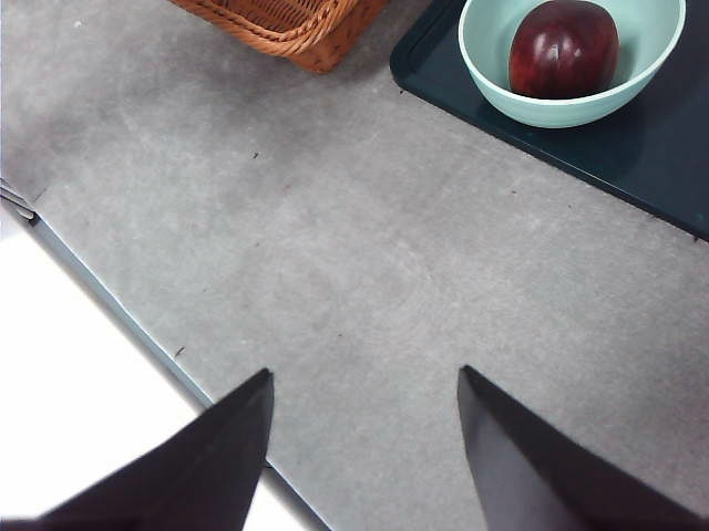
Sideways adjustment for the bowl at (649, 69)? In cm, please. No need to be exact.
right: 15

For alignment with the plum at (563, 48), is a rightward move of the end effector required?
yes

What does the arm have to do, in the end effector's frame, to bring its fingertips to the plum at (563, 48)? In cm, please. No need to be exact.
right: 11 / up: 8 / forward: 20

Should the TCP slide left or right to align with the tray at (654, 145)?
right

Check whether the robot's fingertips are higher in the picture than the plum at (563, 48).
no

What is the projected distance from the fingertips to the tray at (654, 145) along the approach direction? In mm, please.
202

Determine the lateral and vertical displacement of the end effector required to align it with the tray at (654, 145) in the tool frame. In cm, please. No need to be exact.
right: 17 / up: 3

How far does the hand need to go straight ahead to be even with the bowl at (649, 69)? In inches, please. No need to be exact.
7

